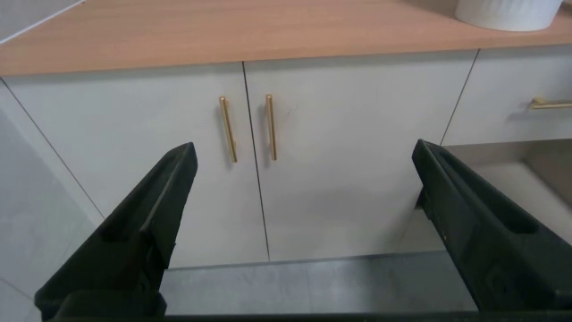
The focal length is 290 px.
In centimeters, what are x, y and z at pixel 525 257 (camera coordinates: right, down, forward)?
(5.7, 2.2, 6.8)

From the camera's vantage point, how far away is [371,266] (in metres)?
0.99

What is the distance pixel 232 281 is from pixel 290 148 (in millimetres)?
597

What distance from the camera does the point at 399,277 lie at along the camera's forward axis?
95.8 centimetres

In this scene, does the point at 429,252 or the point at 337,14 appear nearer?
the point at 337,14

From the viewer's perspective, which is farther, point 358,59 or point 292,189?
point 292,189

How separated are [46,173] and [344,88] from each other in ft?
1.96

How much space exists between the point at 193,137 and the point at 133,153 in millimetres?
127

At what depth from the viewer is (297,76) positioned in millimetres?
486

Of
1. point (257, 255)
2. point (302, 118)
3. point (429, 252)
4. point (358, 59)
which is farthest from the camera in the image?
point (429, 252)

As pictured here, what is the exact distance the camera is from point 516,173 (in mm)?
819

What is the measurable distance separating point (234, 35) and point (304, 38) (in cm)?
12.0

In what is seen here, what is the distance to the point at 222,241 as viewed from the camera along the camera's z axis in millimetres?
805

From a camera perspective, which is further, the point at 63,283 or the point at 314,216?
the point at 314,216

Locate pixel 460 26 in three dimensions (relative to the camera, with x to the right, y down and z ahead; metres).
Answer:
(0.315, -0.248, 0.516)

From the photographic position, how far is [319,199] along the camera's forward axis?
715mm

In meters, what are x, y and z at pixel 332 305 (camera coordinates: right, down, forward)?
(0.149, 0.437, 0.902)

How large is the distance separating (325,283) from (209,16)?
0.84 m

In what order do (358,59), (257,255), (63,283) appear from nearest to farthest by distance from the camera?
(63,283), (358,59), (257,255)

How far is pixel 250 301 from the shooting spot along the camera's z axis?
0.92 m

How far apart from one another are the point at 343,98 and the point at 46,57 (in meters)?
0.47

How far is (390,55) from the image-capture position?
1.543 feet

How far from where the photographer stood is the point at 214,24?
54.5cm
